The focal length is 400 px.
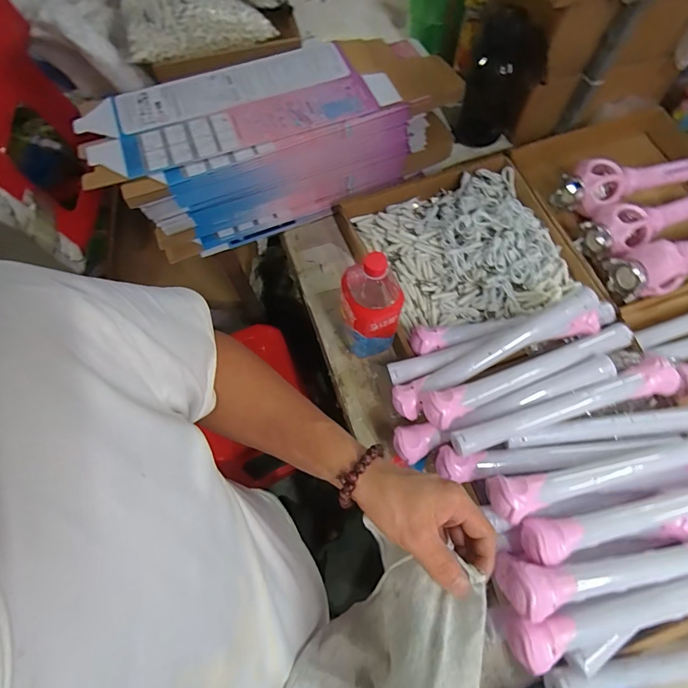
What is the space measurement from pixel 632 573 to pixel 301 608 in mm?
373

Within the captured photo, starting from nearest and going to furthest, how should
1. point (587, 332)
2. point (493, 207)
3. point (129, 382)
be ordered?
point (129, 382) < point (587, 332) < point (493, 207)

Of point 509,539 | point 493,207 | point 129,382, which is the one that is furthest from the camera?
point 493,207

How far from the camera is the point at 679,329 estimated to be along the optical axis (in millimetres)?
664

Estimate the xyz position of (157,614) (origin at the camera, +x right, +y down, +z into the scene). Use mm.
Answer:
(-90, 131, 195)

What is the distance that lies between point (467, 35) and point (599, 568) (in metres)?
1.027

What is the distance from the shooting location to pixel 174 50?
886 mm

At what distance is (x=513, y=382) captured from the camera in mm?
557

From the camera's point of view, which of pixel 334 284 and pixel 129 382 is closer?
pixel 129 382

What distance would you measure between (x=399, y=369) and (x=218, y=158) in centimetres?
43.5

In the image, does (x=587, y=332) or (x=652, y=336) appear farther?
(x=652, y=336)

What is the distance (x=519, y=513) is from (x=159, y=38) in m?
1.127

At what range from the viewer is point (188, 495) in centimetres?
23.0

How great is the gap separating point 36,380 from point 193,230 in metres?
0.594

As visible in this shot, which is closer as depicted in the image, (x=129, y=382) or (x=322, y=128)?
(x=129, y=382)

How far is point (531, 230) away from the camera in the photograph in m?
0.716

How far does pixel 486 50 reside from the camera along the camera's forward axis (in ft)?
2.315

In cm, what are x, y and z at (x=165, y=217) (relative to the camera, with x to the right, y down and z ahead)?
(-29.7, -21.1, 67.1)

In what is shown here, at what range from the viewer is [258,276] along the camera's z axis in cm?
107.1

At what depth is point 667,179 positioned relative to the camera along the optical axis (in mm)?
728

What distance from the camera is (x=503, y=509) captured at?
47.2cm

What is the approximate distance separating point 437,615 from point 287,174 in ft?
2.156

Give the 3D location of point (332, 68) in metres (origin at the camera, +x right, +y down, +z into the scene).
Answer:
(-0.021, -0.482, 0.707)
